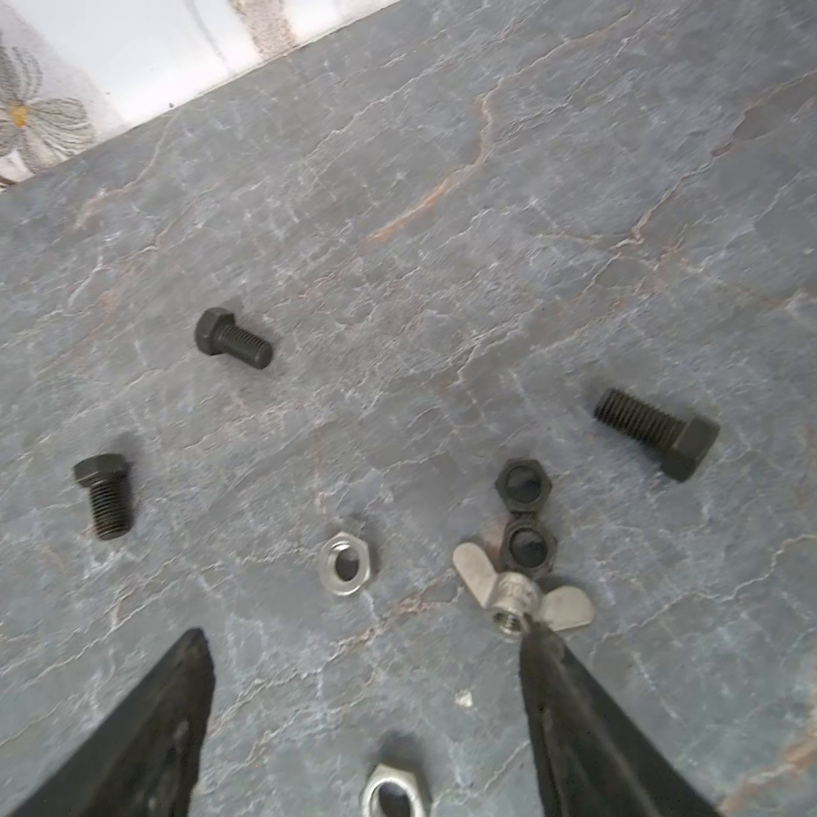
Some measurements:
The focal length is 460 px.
<question>The black screw near <221, 338> or the large silver nut near <389, 775>: which one is farther away from the camera?
Options: the large silver nut | the black screw</question>
<answer>the black screw</answer>
<question>Find the true width of the black nut near <521, 483>.
Options: 2.2 cm | 4.1 cm | 7.5 cm</question>
<answer>2.2 cm</answer>
<question>How long would a straight line from the large silver nut near <389, 775> to the black nut near <521, 483> be?
Options: 11.6 cm | 41.5 cm | 27.1 cm | 17.8 cm</question>
<answer>11.6 cm</answer>
<question>Compute the depth of the black nut near <521, 483> in camera coordinates.
Options: 19.6 cm | 40.2 cm | 9.5 cm | 4.6 cm</question>
<answer>19.6 cm</answer>
